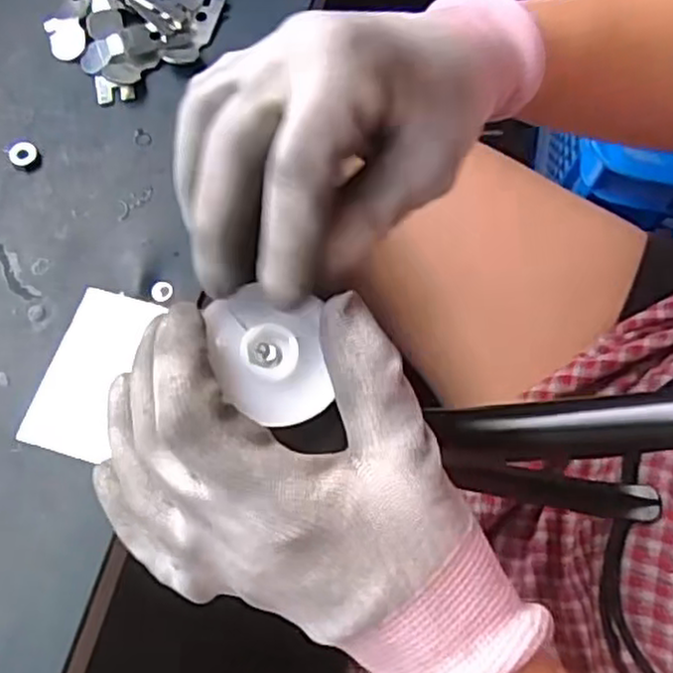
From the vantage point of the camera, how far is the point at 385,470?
0.224 meters

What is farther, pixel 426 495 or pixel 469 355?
pixel 469 355

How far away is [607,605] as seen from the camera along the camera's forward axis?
332 mm

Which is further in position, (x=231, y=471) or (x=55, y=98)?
(x=55, y=98)

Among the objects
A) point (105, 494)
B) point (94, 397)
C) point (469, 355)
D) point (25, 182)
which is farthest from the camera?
point (469, 355)

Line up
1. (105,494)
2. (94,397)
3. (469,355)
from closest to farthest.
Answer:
(105,494)
(94,397)
(469,355)

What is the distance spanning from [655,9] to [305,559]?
0.281 metres

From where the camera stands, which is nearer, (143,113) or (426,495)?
(426,495)

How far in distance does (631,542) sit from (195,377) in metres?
0.227

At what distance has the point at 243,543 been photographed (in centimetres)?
21.6

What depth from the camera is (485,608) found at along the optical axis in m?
0.229

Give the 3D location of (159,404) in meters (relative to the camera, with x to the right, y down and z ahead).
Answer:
(-0.052, 0.020, 0.206)

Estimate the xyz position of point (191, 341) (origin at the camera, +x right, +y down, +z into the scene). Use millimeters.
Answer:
(-45, 1, 214)

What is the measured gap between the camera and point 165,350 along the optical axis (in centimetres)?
21.3

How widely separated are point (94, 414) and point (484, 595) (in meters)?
0.168

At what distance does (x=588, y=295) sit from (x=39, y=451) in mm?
359

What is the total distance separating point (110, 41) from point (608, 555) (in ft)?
1.190

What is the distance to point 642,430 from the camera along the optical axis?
0.826ft

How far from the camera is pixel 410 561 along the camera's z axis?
8.61 inches

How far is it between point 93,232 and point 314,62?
17.5 centimetres

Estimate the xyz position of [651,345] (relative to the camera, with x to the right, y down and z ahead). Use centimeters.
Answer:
(16.9, 0.4, 40.1)

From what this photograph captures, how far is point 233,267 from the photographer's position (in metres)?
0.223

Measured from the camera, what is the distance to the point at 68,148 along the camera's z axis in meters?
0.357
